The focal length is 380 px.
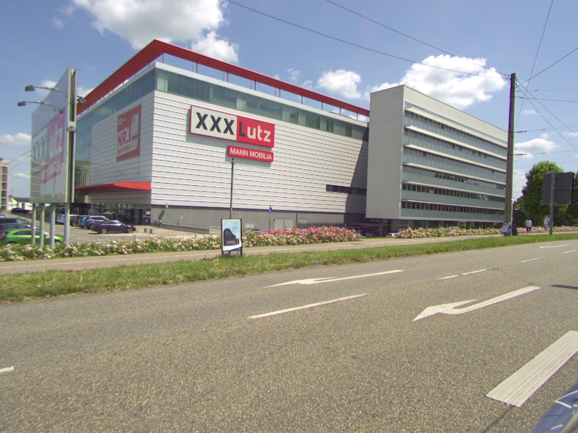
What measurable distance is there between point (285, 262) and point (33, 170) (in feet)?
44.0

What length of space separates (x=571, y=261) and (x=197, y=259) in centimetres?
1283

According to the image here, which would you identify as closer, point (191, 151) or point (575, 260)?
point (575, 260)

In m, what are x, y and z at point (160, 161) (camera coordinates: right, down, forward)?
(-20.10, -8.31, 57.73)

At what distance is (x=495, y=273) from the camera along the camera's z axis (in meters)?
10.6

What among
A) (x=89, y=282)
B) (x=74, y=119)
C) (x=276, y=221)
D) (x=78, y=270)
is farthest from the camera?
(x=276, y=221)

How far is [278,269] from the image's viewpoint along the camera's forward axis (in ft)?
34.6

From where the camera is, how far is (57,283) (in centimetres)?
704

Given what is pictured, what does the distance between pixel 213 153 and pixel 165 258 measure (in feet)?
180

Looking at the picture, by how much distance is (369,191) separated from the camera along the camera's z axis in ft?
257

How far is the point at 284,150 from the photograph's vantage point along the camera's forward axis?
2965 inches

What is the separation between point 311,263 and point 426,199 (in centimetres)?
7340

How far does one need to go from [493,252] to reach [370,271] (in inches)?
364

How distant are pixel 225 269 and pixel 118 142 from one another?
67.4 metres

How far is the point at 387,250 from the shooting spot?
15.1 metres

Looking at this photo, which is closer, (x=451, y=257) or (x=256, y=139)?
(x=451, y=257)

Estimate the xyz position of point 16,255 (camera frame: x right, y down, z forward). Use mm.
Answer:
(-8084, 1120, 10685)

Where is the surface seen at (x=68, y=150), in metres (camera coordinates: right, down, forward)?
(-7.25, -2.10, 11.96)

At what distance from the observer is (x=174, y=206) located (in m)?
59.8

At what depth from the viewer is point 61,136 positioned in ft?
40.0

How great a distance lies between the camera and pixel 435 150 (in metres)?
80.0

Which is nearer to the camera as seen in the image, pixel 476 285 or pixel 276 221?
pixel 476 285

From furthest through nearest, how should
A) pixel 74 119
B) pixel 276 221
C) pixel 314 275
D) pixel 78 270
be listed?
pixel 276 221, pixel 74 119, pixel 314 275, pixel 78 270
